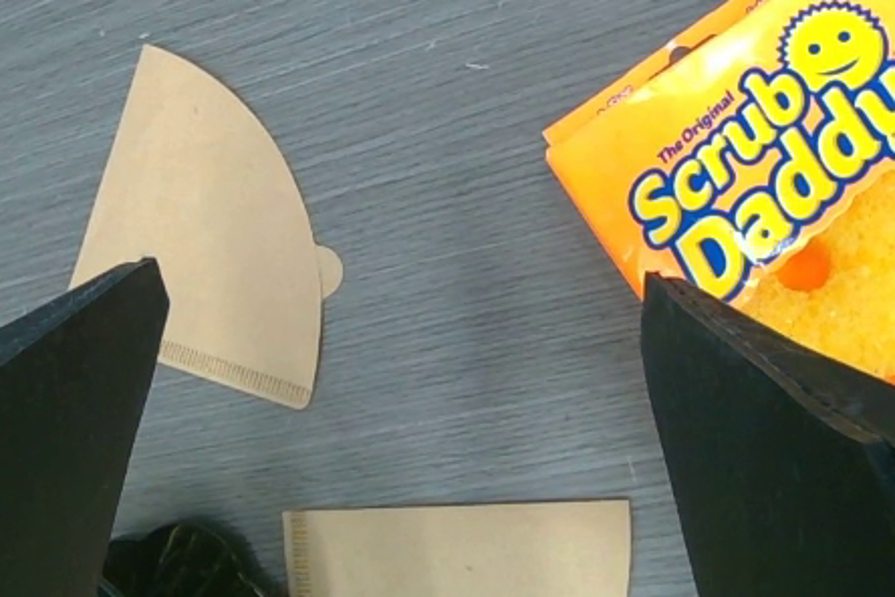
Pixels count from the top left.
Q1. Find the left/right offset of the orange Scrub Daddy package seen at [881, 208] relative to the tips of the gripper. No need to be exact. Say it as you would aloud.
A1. right twelve centimetres

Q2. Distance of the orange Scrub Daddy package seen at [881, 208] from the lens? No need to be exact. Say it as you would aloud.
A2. twenty-two centimetres

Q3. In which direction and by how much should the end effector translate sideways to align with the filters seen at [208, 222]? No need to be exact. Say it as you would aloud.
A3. left eight centimetres

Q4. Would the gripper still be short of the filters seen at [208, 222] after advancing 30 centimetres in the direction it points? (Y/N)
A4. N

